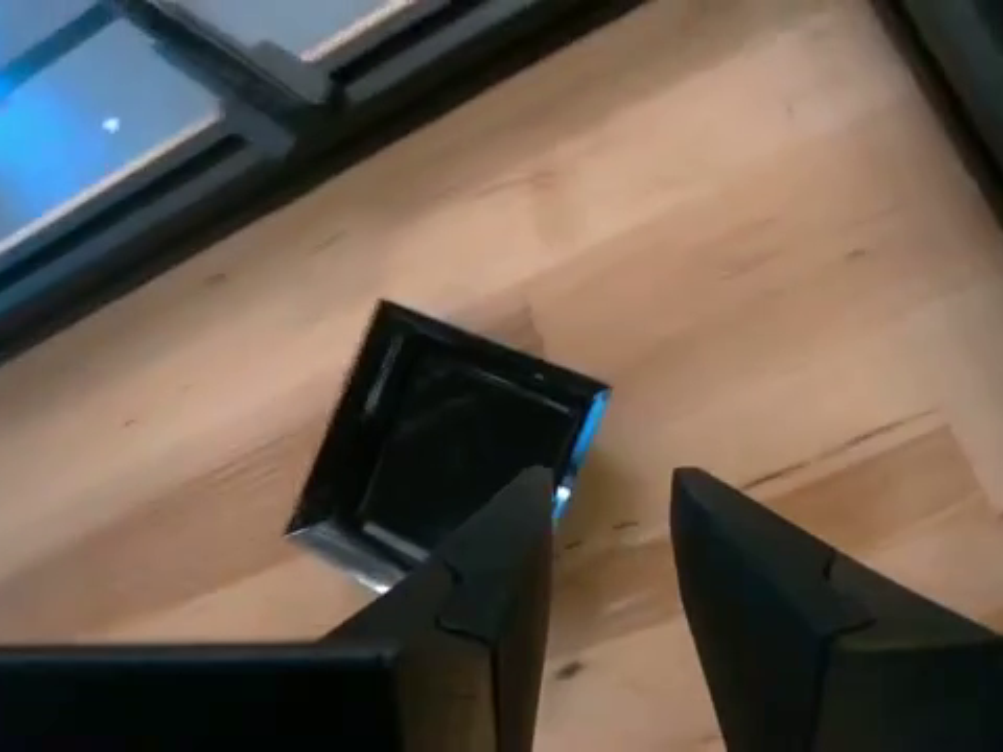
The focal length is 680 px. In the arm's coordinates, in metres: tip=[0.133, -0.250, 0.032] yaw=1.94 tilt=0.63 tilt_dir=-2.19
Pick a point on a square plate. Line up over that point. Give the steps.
Square plate: at (450, 448)
Going straight down, the gripper lands at: (683, 489)
Offset right in the picture ≈ -0.055 m
Offset up in the picture ≈ 0.010 m
Picture right, in the arm's axes = (cos(yaw), sin(yaw)) = (cos(1.94), sin(1.94)) = (-0.361, 0.933)
Picture up, in the arm's axes = (-sin(yaw), cos(yaw)) = (-0.933, -0.361)
Move = offset right × picture right + offset up × picture up = -0.055 × (-0.361, 0.933) + 0.010 × (-0.933, -0.361) = (0.011, -0.055) m
Target = tip + move = (0.133, -0.250) + (0.011, -0.055) = (0.144, -0.305) m
Distance to move = √(0.011² + (-0.055)²) = 0.056 m
Lined up to begin with (within 0.02 m)? 0.056 ≥ 0.02, so no
